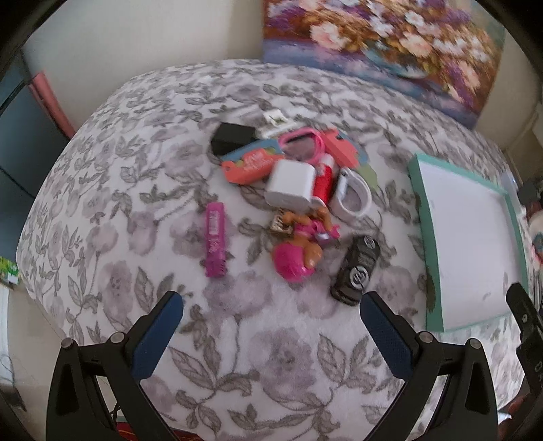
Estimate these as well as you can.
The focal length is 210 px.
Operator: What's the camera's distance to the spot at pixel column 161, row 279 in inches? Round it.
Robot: ~8 in
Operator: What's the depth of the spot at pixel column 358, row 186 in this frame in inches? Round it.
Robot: ~9 in
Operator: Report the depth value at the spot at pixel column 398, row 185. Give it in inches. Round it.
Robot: ~9 in
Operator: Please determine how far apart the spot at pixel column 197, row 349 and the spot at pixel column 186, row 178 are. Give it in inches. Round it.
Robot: ~8 in
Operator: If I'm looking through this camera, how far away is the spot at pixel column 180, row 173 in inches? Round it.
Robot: ~10 in
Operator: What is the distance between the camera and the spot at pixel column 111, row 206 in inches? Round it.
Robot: ~9 in
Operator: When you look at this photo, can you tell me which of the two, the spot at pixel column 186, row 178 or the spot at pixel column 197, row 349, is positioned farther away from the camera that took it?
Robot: The spot at pixel column 186, row 178
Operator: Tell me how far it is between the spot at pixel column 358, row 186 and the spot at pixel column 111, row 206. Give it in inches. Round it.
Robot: ~13 in
